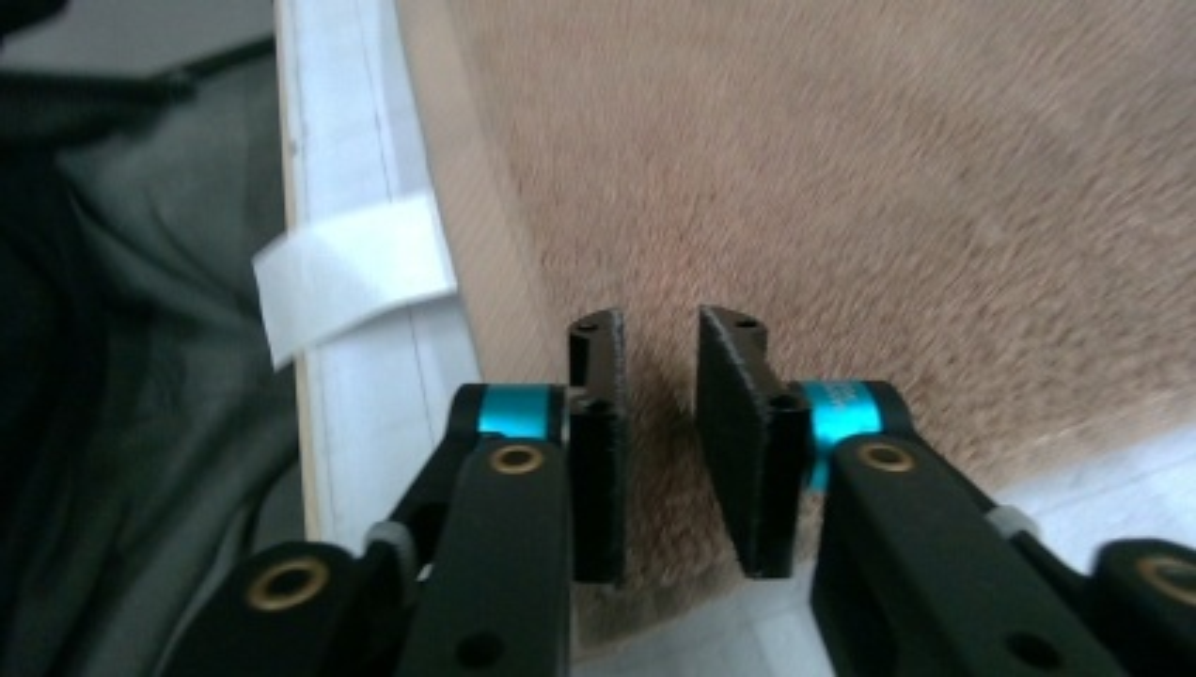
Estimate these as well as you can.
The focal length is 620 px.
What's the grasp width for the white strip? 1.9 inches
